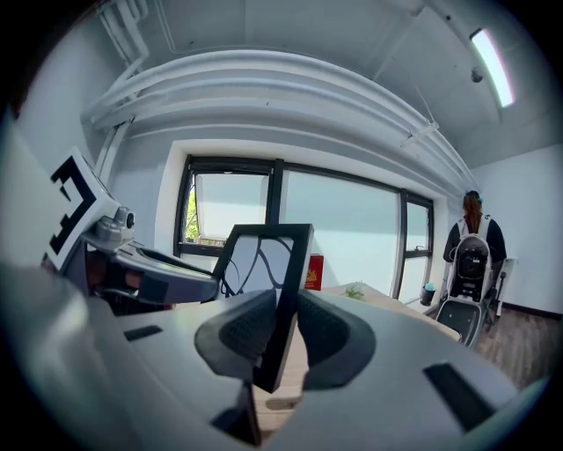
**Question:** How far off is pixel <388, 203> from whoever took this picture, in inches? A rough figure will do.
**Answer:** 58 in

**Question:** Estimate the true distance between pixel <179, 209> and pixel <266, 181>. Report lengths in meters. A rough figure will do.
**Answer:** 0.89 m

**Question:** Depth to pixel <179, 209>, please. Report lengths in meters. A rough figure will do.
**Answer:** 1.03 m

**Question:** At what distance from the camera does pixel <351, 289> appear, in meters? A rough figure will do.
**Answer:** 0.68 m

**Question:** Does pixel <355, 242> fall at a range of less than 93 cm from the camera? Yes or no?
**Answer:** no

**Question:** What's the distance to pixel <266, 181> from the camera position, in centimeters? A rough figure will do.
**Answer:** 129 cm

